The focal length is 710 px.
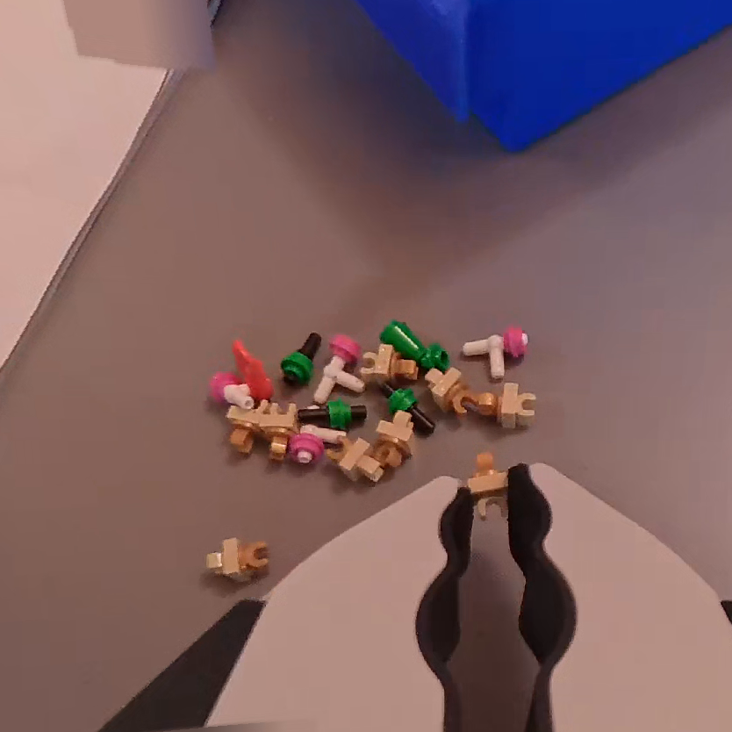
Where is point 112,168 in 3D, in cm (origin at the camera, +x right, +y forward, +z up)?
(-6.6, 23.7, 5.0)

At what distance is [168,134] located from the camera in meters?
0.241

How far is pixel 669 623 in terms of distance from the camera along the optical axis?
3.12 inches

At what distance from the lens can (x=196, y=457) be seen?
0.182 m

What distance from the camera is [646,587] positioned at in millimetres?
86

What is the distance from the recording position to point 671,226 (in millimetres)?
189

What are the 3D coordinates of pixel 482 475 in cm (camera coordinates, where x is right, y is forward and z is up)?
(2.7, 15.8, -2.5)

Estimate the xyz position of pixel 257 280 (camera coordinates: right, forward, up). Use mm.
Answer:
(-25, 207, 19)

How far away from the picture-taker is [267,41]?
0.834 ft

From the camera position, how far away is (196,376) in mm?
194

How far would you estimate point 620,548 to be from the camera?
0.313 ft

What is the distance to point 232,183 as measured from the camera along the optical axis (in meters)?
0.226
